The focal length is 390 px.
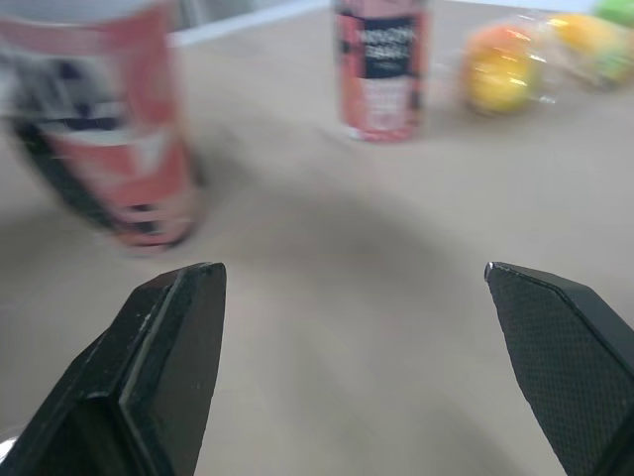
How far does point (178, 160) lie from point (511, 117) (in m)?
0.279

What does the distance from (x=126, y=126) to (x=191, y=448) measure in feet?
0.515

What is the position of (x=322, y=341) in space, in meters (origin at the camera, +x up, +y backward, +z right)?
(-0.045, -0.174, 0.001)

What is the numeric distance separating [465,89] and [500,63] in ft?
0.109

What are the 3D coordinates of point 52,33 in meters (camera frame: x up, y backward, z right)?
(0.078, -0.145, -0.101)

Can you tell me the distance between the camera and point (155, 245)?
0.235m

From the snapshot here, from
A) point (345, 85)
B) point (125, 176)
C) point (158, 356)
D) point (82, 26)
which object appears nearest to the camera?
point (158, 356)

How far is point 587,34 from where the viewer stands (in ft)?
1.245

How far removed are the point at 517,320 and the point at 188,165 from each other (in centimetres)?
19.0

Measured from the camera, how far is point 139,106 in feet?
0.579

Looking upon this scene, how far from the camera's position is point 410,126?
328 millimetres

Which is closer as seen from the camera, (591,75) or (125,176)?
(125,176)

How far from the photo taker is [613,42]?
36.8cm

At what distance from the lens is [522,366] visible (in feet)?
0.283

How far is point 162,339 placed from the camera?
2.46 inches

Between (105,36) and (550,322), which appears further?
(105,36)

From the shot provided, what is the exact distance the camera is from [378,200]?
25.9 centimetres

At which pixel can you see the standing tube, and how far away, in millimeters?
(381, 70), 289 millimeters
